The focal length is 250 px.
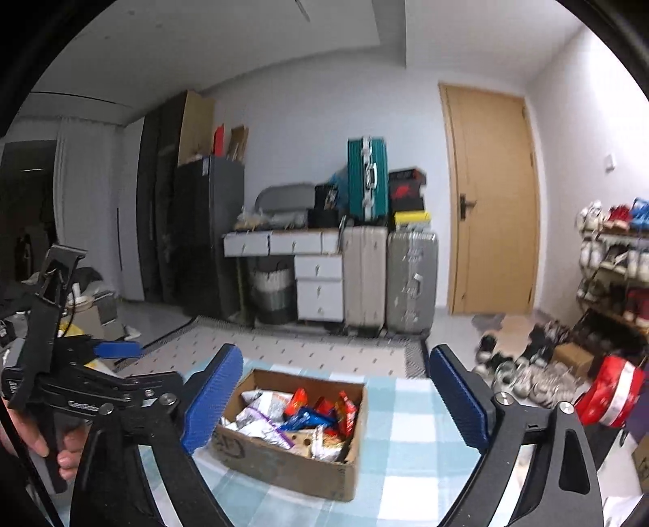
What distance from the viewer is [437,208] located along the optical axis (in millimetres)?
2180

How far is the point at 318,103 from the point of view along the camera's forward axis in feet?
7.027

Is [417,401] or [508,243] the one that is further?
[508,243]

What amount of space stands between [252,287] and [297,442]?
82.96 inches

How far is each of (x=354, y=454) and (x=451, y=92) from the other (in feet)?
10.007

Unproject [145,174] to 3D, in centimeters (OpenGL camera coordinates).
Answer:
(-233.5, 131.5, -217.8)

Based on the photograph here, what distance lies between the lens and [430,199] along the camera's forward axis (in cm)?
217.7

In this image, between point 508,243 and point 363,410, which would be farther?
point 508,243

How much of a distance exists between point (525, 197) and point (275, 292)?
2.720 meters

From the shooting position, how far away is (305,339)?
2.028m

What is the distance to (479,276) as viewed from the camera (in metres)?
2.202

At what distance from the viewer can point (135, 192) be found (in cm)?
227.3

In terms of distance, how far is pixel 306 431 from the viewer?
317 mm

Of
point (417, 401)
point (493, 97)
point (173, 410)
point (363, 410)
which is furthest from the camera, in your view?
point (493, 97)

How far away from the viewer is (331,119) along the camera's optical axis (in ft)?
7.086

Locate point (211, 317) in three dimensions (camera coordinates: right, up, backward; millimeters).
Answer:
(-1273, -375, -2316)

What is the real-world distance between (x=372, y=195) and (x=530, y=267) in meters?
1.844

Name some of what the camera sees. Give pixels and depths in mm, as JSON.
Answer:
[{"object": "box", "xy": [284, 462], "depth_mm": 258}, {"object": "snacks", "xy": [308, 418], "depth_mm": 338}]
